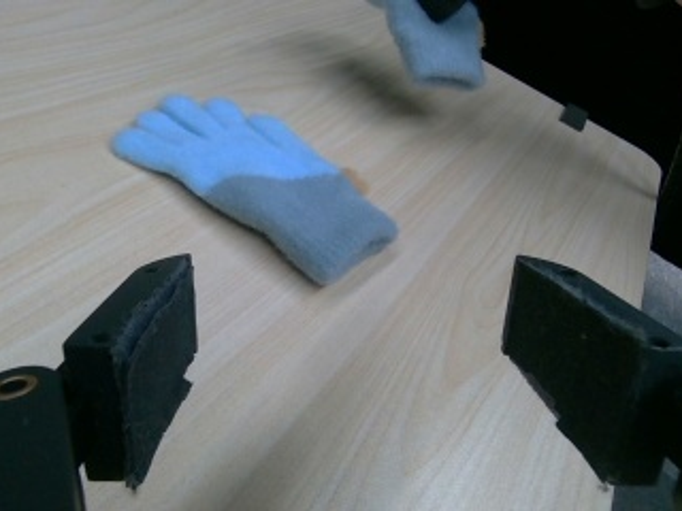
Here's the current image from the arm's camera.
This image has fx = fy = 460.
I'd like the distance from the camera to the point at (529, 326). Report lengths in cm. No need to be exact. around 9cm
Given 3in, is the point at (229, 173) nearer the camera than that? no
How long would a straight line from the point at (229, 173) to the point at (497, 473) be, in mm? around 158mm
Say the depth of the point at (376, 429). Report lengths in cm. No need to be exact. around 16cm
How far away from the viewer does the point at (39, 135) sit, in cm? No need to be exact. around 20cm
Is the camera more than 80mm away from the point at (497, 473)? yes
